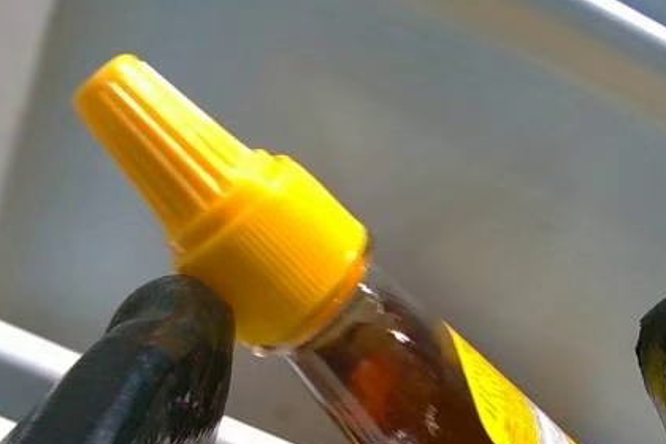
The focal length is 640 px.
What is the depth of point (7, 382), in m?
0.083
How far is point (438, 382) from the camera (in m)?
0.108
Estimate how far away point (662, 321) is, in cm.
9.6
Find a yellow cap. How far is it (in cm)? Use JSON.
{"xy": [254, 225], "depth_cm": 9.0}
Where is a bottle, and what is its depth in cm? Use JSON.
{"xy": [444, 427], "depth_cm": 10.8}
